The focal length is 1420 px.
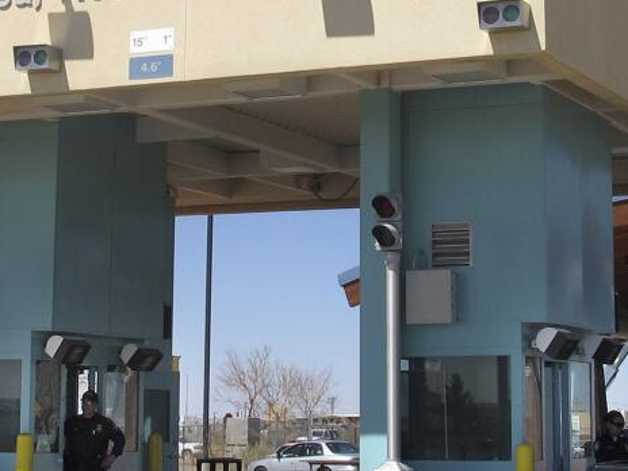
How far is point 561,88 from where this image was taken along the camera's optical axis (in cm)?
1560

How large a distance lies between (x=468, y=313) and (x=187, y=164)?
683cm

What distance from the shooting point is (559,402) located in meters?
16.3

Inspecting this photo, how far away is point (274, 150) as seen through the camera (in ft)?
64.5

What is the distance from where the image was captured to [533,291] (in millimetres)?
15214

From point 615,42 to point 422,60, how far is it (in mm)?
2638

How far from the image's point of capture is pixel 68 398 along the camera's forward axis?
1782 cm

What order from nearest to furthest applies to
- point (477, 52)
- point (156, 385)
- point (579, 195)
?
point (477, 52), point (579, 195), point (156, 385)

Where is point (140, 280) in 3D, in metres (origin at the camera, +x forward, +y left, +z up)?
(19.19, 2.35, -0.61)

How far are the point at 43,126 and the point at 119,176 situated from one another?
1532 millimetres

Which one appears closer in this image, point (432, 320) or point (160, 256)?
point (432, 320)

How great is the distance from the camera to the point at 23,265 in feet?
57.0

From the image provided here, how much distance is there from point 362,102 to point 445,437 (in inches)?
149

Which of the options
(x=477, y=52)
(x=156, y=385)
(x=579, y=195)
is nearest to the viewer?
(x=477, y=52)

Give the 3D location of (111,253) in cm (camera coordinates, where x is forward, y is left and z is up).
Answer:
(1846, 263, -24)

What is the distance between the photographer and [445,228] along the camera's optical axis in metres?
15.7

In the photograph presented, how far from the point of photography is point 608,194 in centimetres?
1759

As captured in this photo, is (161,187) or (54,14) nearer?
(54,14)

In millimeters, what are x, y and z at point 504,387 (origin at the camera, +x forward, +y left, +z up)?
(15227, -2052, -1643)

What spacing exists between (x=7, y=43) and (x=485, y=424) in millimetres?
6750

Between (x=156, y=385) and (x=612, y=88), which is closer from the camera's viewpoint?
(x=612, y=88)

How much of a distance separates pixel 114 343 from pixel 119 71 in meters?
4.67

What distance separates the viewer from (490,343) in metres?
15.3
